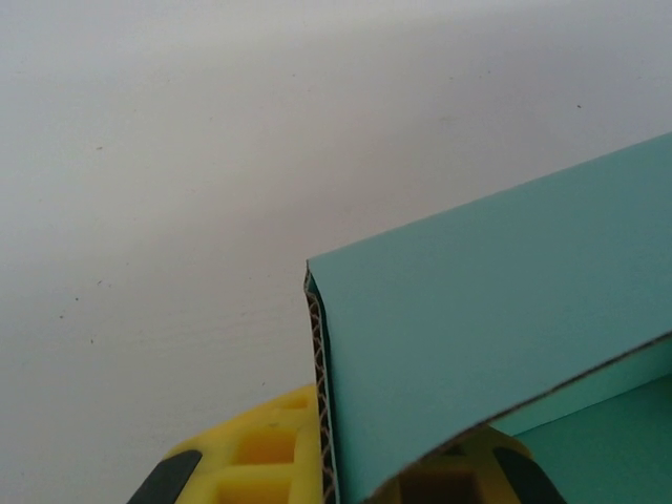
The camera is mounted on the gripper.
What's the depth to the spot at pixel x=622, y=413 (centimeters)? The camera is 13.5 centimeters from the spot at pixel x=622, y=413.
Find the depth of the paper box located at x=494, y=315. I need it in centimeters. 6.7 centimeters or so.
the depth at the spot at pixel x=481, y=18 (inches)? The depth is 8.2 inches.
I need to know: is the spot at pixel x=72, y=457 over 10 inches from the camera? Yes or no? no
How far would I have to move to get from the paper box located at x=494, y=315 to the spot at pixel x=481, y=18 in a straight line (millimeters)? roughly 197 millimeters
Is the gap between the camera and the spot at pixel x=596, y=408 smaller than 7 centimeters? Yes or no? no
